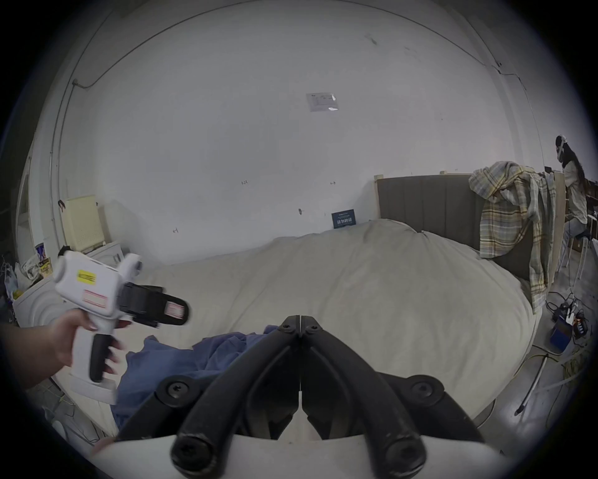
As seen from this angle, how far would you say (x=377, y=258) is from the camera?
0.650 metres

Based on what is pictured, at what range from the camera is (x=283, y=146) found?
111.2 centimetres

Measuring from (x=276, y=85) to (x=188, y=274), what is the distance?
142.6 cm

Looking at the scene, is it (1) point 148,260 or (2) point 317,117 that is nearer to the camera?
(2) point 317,117

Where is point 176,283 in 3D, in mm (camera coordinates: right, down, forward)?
(-656, 233, 785)

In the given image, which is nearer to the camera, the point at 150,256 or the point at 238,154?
the point at 238,154

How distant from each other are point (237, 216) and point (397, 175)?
4.213 ft

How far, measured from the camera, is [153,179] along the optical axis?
1.040 meters

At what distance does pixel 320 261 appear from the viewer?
2.453 feet

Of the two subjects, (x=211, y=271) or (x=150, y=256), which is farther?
(x=150, y=256)

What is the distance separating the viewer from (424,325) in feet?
1.004

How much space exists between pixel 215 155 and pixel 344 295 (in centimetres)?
119.7

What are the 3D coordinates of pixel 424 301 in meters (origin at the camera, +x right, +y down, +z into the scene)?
(0.330, 0.161, 0.371)

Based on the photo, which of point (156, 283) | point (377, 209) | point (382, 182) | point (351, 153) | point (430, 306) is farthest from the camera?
point (377, 209)

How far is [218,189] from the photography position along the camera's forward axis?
1.134 meters

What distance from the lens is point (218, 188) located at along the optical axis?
113.3 centimetres

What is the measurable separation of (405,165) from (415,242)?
918 mm

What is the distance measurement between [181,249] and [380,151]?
1744 mm

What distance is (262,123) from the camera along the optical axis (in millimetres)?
1053

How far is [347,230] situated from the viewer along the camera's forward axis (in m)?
1.126

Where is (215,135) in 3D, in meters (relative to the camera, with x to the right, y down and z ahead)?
(-0.594, -0.745, 1.032)

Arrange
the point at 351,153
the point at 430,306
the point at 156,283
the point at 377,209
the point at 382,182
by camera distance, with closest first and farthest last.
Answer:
the point at 430,306, the point at 156,283, the point at 382,182, the point at 351,153, the point at 377,209

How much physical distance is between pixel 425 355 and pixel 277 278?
1.817ft
